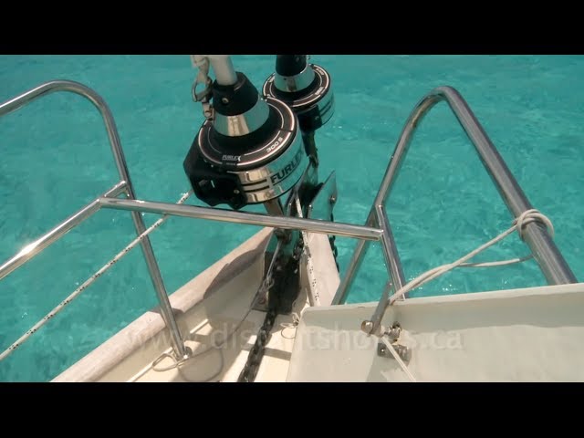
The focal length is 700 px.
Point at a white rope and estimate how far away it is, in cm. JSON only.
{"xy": [461, 263], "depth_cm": 93.3}
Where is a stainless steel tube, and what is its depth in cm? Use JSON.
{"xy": [245, 217], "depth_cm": 111.2}
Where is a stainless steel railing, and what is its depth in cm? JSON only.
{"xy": [494, 169], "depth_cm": 101.7}
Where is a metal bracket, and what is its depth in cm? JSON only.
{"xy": [324, 200], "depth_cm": 167.9}
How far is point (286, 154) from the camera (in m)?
1.318
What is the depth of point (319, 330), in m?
1.056
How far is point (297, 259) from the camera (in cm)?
154.3
